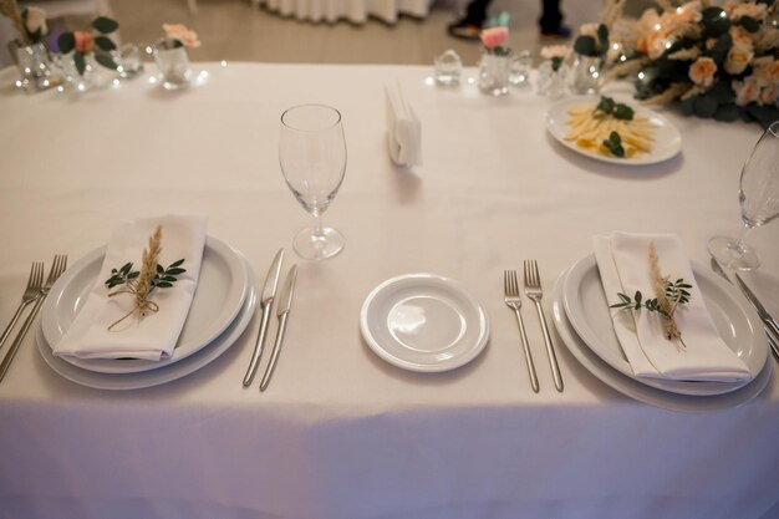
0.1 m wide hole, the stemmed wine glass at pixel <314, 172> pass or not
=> Yes
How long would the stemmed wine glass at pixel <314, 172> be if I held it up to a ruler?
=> The maximum extent of the stemmed wine glass at pixel <314, 172> is roughly 0.202 m.
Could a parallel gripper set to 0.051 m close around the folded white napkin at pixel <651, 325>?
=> No
